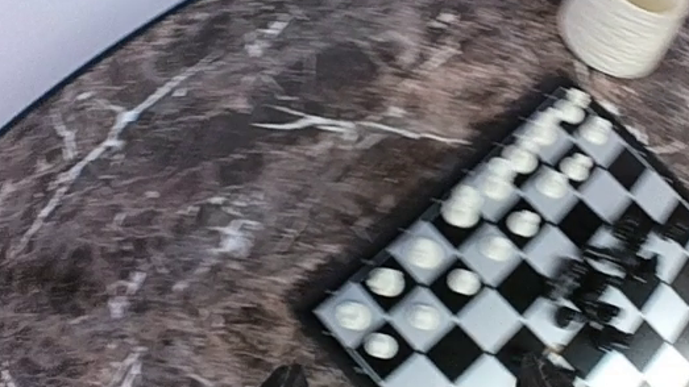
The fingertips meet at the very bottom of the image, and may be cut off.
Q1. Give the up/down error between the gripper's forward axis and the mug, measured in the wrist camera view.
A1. Moving 0.060 m up aligns it.

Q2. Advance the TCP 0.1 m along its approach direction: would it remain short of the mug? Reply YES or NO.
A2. YES

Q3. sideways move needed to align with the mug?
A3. I'd say 0.167 m right.

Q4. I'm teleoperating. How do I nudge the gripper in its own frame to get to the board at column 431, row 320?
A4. Move the gripper 0.015 m right, 0.127 m down and 0.143 m forward.

